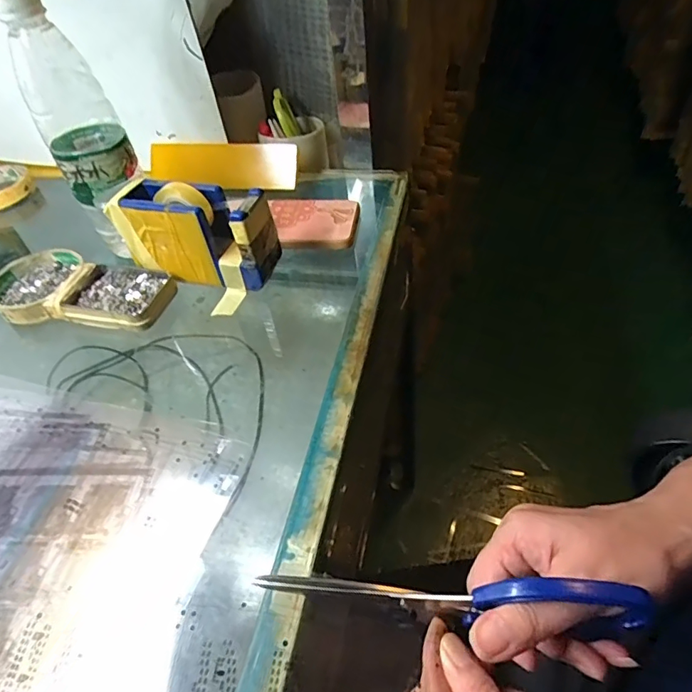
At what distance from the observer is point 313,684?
41.9cm

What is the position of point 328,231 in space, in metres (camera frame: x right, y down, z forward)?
(-0.017, -0.114, 0.476)

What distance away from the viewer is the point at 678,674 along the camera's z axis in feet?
0.895

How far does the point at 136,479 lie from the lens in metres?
0.323

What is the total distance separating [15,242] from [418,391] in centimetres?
87.1

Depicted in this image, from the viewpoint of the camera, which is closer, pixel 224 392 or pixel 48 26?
pixel 48 26

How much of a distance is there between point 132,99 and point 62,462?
1.422 ft

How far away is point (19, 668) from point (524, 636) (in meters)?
0.239

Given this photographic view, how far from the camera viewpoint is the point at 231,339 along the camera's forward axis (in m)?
0.644

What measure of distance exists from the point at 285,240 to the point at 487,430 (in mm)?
882

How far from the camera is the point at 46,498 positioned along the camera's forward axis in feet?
1.052

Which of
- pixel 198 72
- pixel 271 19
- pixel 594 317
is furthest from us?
pixel 594 317

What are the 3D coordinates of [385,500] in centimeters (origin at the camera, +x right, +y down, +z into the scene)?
(9.4, 36.3, 114.7)

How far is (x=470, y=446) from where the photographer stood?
1199 mm

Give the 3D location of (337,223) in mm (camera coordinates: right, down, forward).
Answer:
(-8, -125, 487)

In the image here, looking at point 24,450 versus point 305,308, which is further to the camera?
point 305,308

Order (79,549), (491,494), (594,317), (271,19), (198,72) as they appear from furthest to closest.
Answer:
(594,317), (491,494), (271,19), (198,72), (79,549)

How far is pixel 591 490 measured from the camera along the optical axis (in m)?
1.085

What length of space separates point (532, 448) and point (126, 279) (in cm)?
101.4

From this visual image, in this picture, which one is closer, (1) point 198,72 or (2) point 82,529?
(2) point 82,529

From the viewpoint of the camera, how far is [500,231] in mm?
1632

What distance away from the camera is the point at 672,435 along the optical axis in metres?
0.445

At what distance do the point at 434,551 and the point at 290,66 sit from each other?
0.959 metres
